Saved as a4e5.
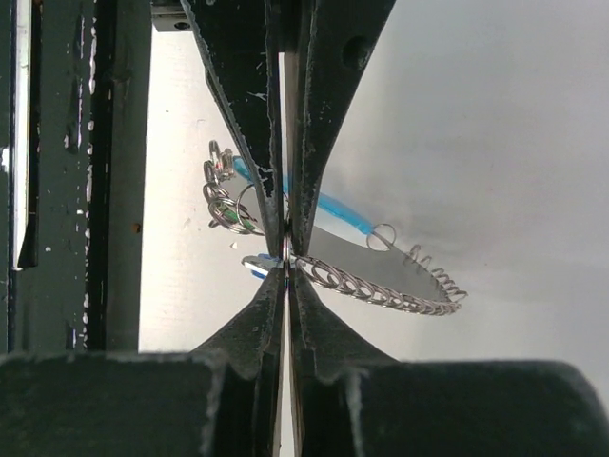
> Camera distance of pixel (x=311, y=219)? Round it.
~14 cm
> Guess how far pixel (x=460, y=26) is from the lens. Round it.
~30 cm
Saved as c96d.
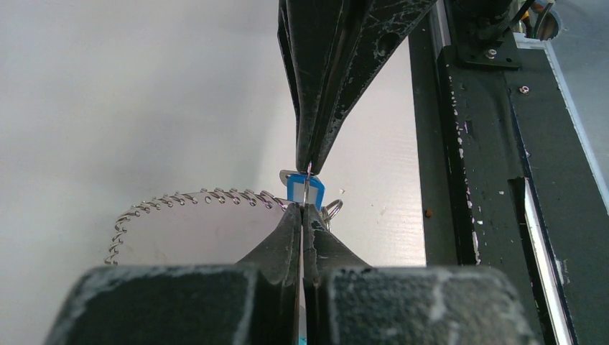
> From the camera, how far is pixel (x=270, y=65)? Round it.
~34 cm
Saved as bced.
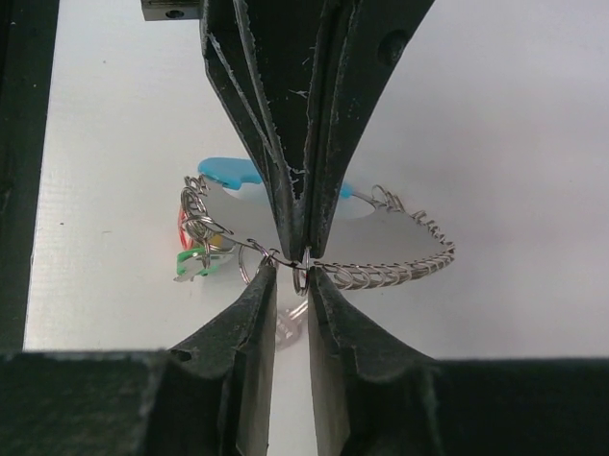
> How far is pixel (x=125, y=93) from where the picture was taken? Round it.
~27 cm
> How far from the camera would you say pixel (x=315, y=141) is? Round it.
~11 cm
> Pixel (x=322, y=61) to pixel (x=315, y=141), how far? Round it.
~2 cm
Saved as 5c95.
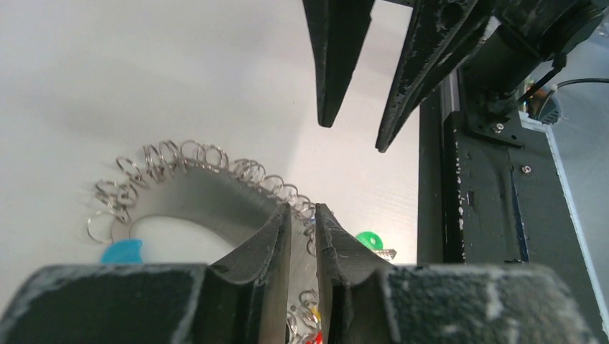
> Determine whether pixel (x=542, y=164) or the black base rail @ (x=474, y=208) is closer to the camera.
the black base rail @ (x=474, y=208)
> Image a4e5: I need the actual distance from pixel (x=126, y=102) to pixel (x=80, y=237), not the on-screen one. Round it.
~11 cm
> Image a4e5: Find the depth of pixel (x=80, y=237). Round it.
~30 cm
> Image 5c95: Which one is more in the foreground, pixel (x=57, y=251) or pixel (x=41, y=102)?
pixel (x=57, y=251)
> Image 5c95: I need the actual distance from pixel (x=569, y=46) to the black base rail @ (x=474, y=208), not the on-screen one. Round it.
~18 cm
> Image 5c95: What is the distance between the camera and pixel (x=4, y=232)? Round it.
~21 cm
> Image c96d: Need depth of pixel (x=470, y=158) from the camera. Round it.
~29 cm
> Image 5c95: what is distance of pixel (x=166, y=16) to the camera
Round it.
~36 cm
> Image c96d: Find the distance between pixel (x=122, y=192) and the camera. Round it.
~27 cm
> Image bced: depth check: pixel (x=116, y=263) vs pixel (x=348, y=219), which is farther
pixel (x=348, y=219)
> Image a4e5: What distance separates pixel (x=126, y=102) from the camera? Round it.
~31 cm
